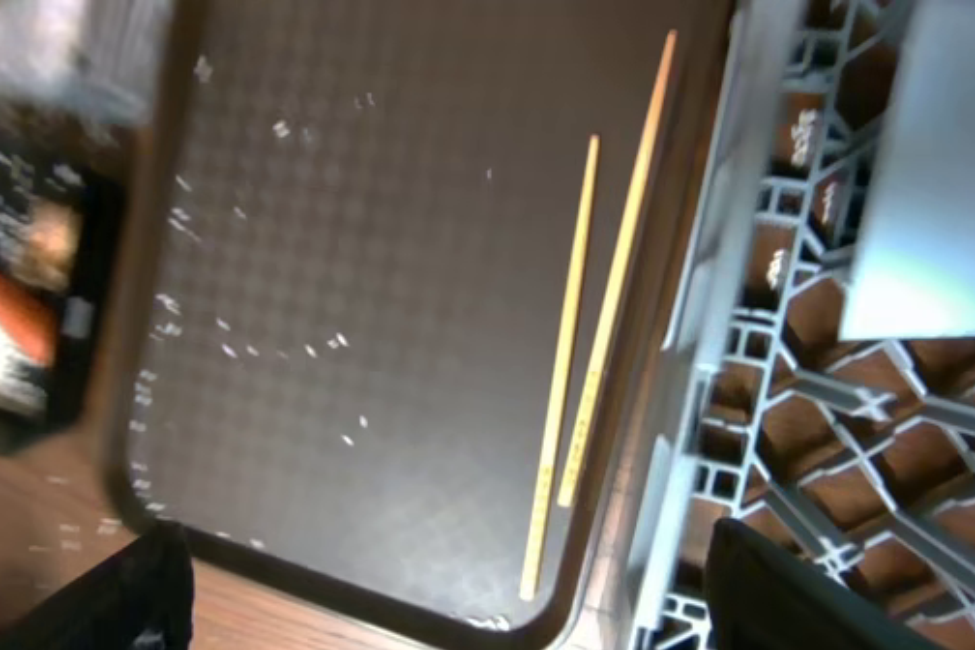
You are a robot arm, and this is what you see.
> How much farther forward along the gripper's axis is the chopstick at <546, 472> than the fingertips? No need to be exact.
197 millimetres.
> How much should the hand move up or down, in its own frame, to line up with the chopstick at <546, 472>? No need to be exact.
Down: 124 millimetres.
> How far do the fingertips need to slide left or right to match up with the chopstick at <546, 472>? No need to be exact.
Right: 45 millimetres.
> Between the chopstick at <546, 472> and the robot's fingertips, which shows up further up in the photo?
The chopstick at <546, 472>.
